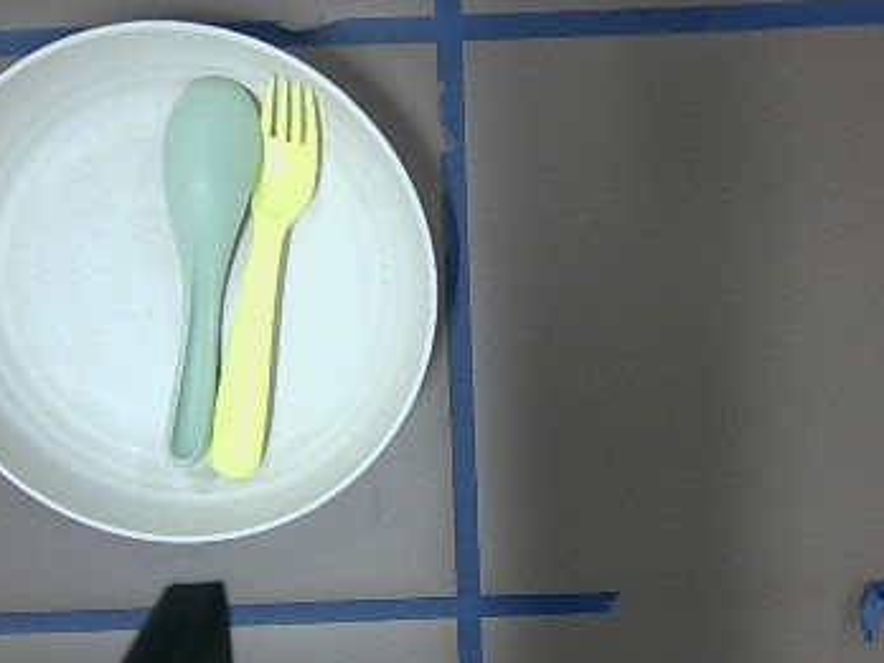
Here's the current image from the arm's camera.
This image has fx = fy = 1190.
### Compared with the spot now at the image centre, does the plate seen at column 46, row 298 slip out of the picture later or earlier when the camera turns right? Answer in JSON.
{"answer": "earlier"}

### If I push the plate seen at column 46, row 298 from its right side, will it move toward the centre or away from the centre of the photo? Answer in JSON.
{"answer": "away from the centre"}

